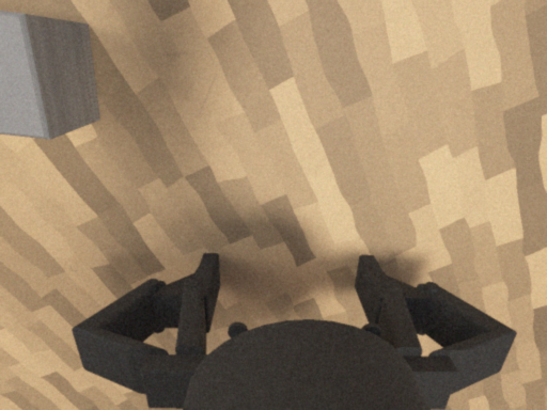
### How far is the block displaced vertically from the end effector's aim, in the end effector frame? Round it. Write numbers in words.
up: eight centimetres

### Is the block on the gripper's right or left side?
left

### how far left right up down to get on point [134, 408]
Round it. Write numbers in words.
left: nine centimetres, down: ten centimetres

### Compute the depth of the block in camera coordinates. Round it. Write numbers in words.
eight centimetres

